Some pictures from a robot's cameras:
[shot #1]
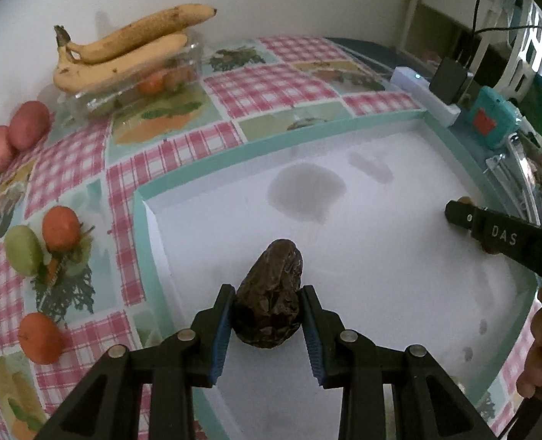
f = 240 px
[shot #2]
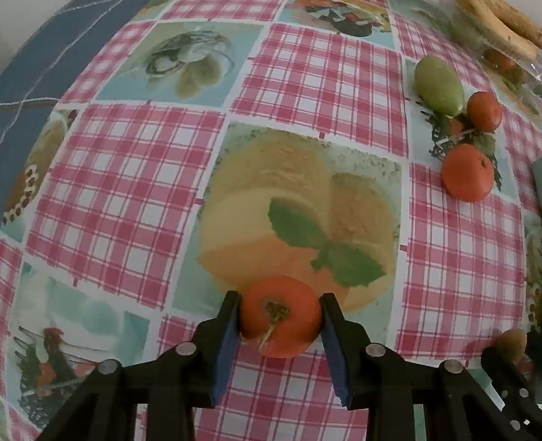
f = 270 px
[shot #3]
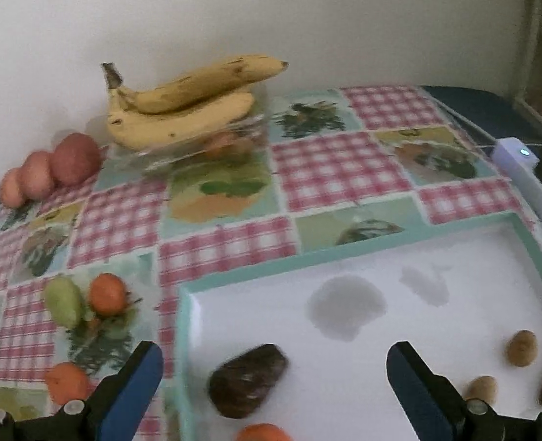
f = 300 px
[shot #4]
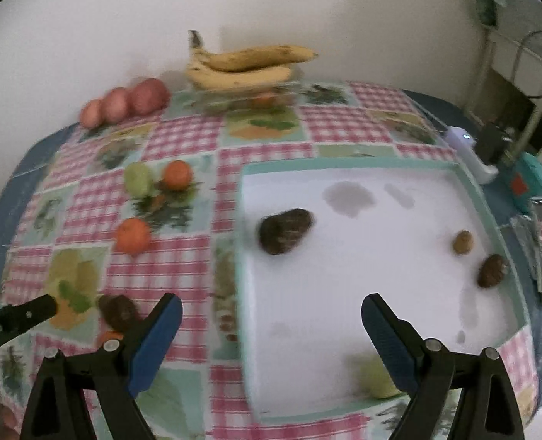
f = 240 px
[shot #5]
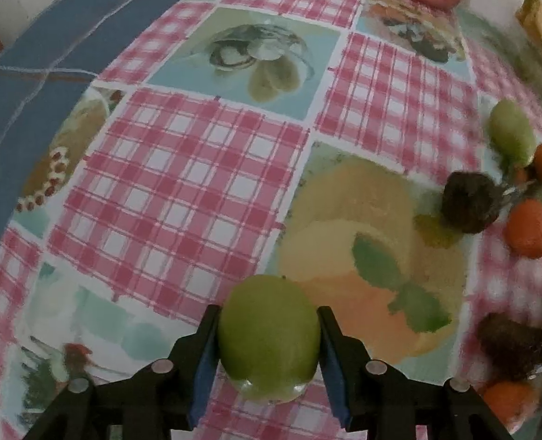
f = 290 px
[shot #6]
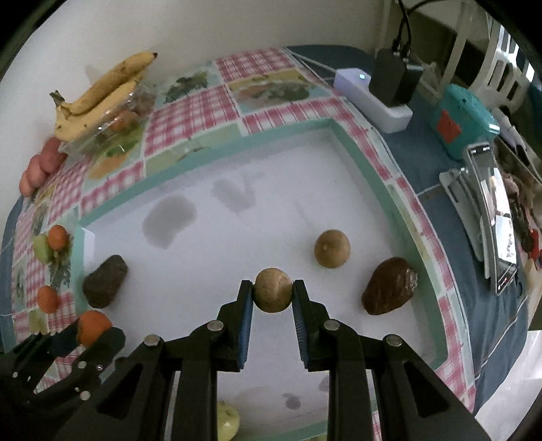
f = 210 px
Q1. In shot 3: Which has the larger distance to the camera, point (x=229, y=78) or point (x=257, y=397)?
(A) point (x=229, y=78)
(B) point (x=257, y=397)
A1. (A)

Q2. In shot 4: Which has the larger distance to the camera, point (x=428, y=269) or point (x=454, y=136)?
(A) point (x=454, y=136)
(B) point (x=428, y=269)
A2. (A)

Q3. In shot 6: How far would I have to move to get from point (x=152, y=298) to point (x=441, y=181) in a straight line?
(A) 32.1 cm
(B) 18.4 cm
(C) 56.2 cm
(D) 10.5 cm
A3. (A)

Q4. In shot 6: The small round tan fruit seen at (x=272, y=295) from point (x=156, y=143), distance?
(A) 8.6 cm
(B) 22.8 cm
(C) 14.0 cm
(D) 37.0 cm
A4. (B)

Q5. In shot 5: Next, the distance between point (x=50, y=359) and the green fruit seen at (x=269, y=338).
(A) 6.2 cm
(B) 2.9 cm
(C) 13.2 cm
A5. (C)

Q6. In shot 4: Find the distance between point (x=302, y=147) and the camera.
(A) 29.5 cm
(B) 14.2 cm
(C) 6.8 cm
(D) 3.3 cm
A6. (A)

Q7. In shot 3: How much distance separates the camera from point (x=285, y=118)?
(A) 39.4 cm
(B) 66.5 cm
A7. (A)

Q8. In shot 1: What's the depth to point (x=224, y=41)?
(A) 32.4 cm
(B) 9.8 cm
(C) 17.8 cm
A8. (A)

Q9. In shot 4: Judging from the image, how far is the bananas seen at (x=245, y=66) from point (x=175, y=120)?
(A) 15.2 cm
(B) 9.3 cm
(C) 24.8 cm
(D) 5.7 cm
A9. (A)

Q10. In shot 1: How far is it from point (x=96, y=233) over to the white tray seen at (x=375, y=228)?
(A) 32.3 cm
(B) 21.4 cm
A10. (B)

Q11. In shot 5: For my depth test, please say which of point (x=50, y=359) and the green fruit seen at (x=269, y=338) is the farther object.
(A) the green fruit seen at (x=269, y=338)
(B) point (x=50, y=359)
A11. (B)

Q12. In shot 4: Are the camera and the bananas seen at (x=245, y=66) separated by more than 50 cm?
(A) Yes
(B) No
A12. (B)

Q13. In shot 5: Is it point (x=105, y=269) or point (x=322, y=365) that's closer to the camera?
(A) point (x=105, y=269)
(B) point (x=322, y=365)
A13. (B)

